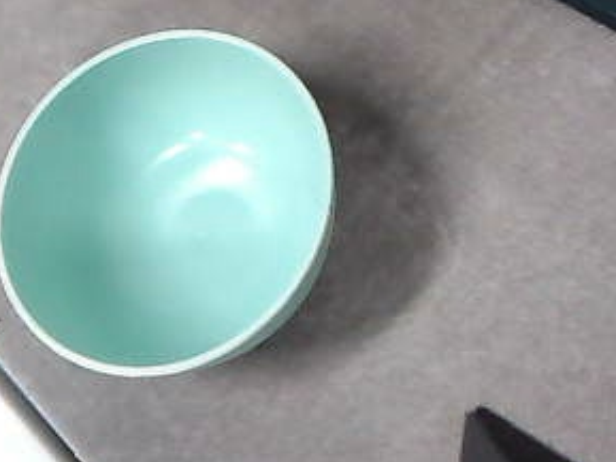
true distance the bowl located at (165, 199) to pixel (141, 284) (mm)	35
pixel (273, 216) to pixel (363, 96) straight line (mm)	57
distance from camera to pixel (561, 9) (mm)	353
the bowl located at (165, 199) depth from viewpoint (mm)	366
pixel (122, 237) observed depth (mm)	362
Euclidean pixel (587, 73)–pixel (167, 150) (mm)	152
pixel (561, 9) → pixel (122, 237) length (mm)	179
